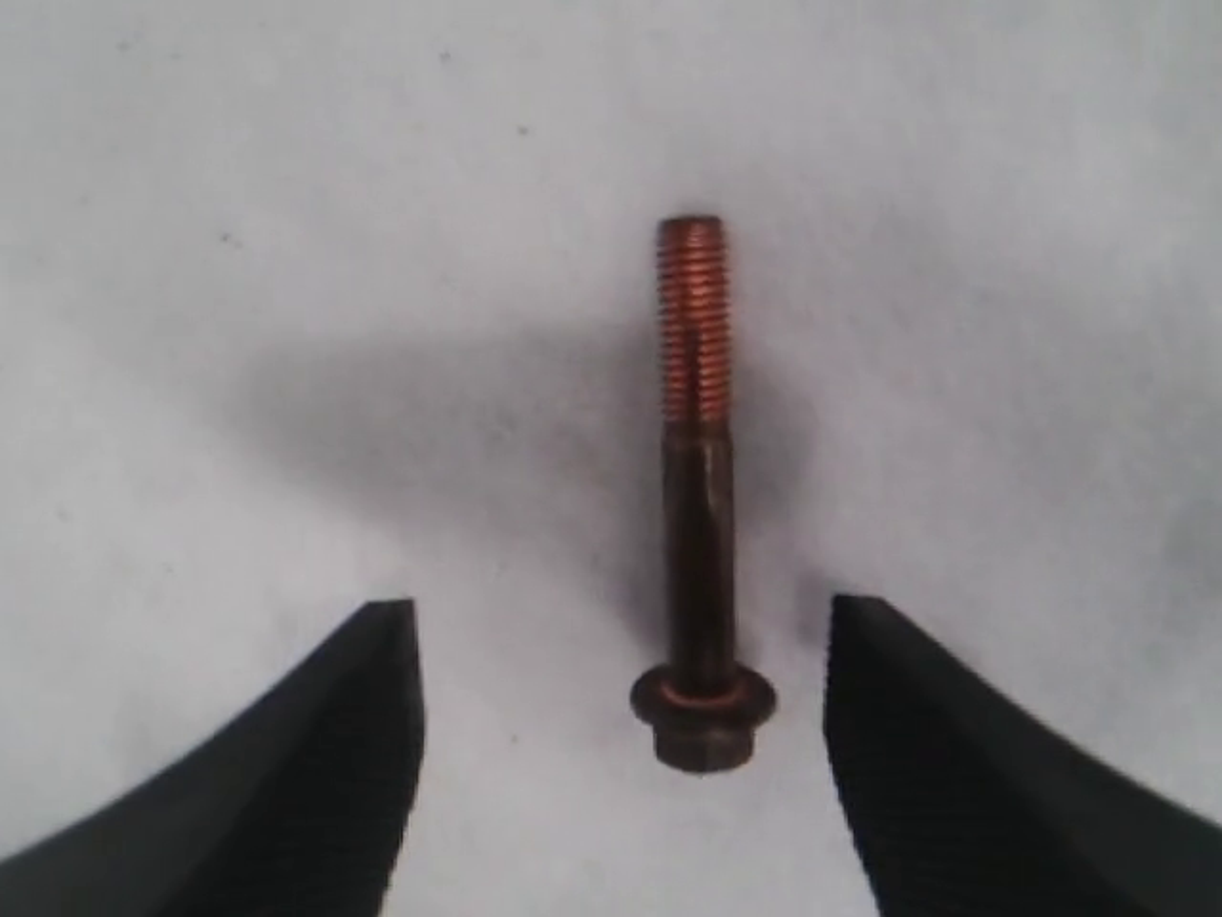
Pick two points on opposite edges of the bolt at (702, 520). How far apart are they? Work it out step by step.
Real size ≈ 7.5 cm
Edges: (702, 216), (702, 772)
Size in pixels = 772 - 216 = 556 px
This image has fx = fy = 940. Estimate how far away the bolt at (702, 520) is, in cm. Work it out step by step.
Depth = focal length * real size / size in pixels = 940 * 7.5 / 556 = 12.7 cm
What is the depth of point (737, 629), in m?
0.14
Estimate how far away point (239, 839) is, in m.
0.07
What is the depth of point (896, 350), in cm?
12.8
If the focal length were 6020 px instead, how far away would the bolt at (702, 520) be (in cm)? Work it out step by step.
Depth = focal length * real size / size in pixels = 6020 * 7.5 / 556 = 81.2 cm
